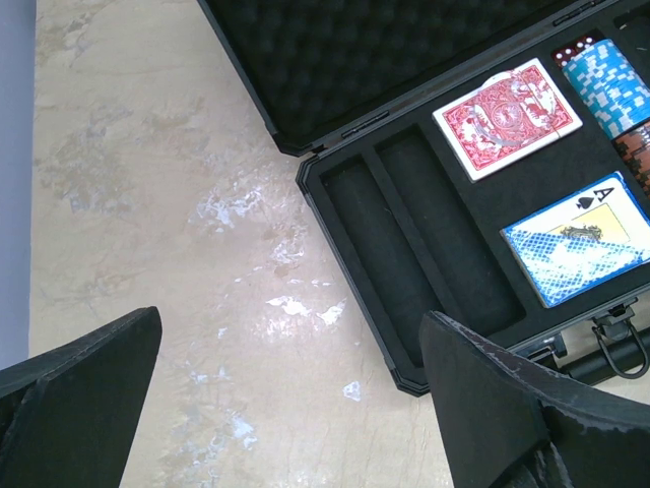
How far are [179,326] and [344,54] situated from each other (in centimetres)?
29.1

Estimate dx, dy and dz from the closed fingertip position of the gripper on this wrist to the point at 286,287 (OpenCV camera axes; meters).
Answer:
(-0.024, 0.016, 0.265)

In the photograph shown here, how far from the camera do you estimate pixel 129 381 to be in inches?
4.71

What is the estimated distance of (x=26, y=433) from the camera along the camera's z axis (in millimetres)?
76

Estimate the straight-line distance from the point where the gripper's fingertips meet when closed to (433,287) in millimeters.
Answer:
214

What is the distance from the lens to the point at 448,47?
36.2 cm

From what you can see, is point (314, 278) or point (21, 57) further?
point (21, 57)

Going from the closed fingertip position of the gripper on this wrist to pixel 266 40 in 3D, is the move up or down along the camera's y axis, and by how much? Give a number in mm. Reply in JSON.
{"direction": "up", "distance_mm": 182}

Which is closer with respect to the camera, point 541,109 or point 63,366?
point 63,366

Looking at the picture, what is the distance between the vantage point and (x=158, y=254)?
437 mm

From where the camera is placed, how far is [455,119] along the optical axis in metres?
0.35

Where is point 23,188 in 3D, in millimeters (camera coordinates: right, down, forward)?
(-335, -61, 472)

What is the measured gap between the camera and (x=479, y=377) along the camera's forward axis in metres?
0.10

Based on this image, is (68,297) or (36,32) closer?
(68,297)

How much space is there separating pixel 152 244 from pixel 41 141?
18.9 cm

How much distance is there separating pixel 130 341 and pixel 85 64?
48.0cm

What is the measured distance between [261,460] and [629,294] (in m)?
0.33

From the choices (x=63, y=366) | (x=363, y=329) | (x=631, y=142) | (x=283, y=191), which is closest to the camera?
(x=63, y=366)

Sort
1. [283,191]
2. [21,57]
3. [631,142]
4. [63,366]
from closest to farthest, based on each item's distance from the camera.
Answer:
[63,366]
[631,142]
[283,191]
[21,57]

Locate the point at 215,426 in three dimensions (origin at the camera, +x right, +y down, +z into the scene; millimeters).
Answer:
(-103, 171, 405)

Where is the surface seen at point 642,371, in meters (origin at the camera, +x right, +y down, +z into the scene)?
(0.239, 0.096, 0.335)

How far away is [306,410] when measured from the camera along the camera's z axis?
39.5 centimetres

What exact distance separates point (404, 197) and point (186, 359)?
0.26 metres

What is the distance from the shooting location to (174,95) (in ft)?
1.51

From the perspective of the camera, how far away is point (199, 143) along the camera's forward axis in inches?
17.60

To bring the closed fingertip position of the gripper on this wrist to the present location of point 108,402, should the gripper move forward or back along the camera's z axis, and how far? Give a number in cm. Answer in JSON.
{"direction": "back", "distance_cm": 4.1}

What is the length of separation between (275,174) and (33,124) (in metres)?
0.30
